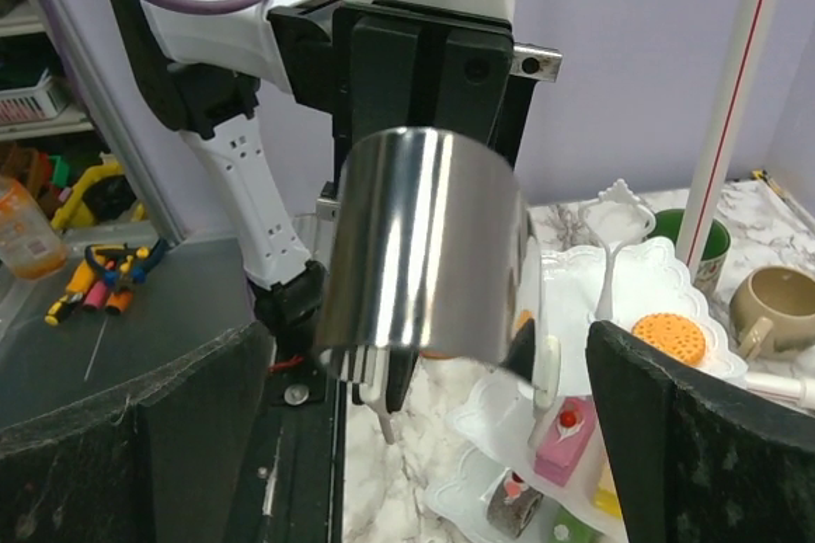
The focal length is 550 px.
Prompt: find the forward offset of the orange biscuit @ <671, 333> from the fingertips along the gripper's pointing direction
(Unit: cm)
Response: approximately 12.4 centimeters

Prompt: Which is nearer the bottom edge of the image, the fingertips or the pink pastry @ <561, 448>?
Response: the pink pastry @ <561, 448>

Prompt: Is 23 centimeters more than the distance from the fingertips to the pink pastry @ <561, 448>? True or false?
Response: false

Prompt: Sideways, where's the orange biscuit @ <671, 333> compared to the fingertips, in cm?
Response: 16.2 centimeters right

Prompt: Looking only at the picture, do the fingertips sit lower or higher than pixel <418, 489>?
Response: higher

